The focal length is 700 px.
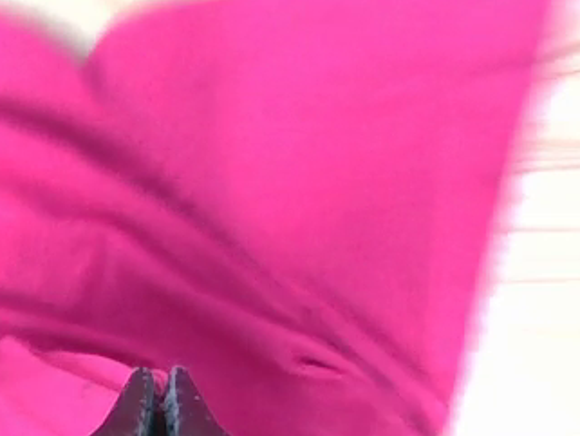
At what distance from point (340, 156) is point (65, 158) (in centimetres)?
11.6

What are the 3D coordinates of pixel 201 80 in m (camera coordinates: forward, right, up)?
(0.295, -0.037, 0.056)

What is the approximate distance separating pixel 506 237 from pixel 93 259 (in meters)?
0.18

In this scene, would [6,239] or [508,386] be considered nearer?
[6,239]

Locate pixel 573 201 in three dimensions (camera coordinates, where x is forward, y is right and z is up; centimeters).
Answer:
(31.5, 11.6, 0.6)

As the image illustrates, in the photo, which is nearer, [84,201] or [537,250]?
[84,201]

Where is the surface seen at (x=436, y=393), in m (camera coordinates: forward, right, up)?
(0.319, 0.064, -0.078)

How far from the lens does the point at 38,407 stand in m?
0.27

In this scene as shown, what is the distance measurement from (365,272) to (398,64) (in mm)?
86

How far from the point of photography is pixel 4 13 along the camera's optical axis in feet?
0.93

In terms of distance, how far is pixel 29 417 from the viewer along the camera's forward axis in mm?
270

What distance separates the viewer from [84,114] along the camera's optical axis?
29.1 centimetres

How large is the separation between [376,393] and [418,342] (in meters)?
0.03

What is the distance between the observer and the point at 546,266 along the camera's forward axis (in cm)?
31.7

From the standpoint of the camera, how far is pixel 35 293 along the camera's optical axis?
0.974 feet

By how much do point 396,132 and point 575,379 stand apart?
134 mm

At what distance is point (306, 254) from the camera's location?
30.6 cm

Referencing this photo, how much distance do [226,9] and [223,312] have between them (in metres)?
0.12

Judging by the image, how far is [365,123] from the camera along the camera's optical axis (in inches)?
11.93

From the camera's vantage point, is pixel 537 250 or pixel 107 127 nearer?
pixel 107 127

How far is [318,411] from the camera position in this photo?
1.026ft
